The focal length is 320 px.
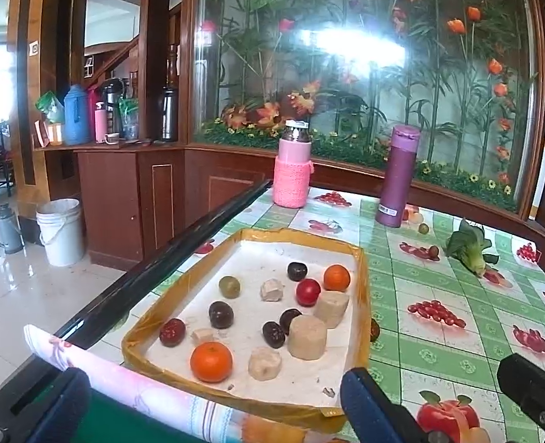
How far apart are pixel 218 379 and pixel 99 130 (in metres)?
1.674

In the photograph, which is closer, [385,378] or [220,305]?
[385,378]

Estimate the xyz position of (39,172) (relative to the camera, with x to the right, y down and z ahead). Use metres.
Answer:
(-1.521, -0.401, 1.706)

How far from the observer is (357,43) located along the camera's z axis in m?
1.305

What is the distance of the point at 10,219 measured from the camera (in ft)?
5.569

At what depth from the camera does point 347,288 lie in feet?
1.346

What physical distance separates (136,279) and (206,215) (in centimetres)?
26.5

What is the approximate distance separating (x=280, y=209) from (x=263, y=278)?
0.952ft

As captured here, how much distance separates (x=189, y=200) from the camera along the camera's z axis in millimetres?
1657

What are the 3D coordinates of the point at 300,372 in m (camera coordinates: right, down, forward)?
(0.029, 0.133, 0.262)

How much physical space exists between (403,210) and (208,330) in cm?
54.7

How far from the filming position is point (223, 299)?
1.159 ft

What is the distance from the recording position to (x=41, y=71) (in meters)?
1.458

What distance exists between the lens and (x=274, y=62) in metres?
1.415

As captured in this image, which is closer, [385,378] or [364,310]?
[385,378]

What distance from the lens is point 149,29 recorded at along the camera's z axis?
1.382 metres

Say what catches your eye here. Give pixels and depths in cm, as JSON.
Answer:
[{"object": "green fruit", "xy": [229, 286], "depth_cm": 35.2}, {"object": "red fruit", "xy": [307, 291], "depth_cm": 35.6}, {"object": "yellow-rimmed tray", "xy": [363, 296], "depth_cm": 32.9}]
